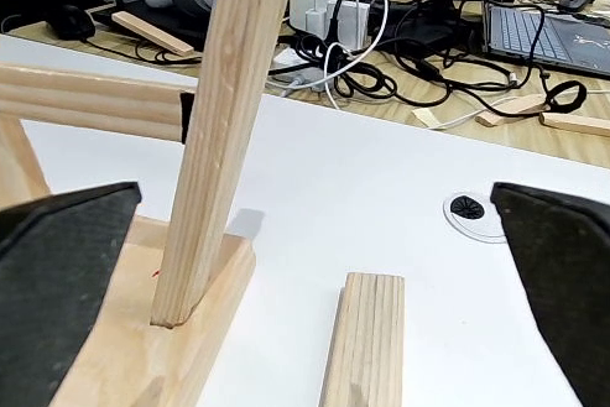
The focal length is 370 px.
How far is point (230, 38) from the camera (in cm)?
13.1
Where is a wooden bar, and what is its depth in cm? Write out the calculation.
Pixel: (363, 389)
Edge pixels: (331, 358), (403, 361)
Span in pixels = sqrt((403 - 331)^2 + (361 - 358)^2) = 72 px
Physical span ≈ 3.6 cm
Depth = focal length * physical span / span in pixels = 370 * 3.6 / 72 = 18.5 cm
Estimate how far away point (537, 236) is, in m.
0.076
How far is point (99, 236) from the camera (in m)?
0.077
